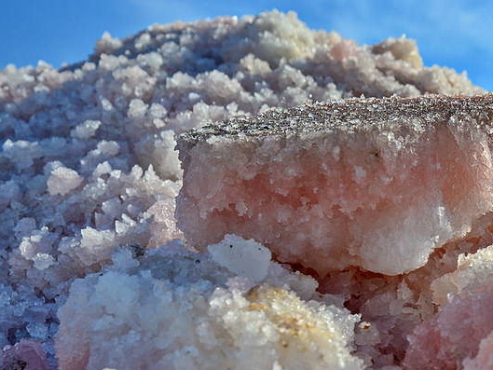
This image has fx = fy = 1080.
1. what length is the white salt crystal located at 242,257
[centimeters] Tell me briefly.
Best guess, 2.5 centimeters.
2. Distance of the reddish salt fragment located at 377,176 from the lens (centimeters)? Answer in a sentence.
The camera is 44.3 centimeters from the reddish salt fragment located at 377,176.
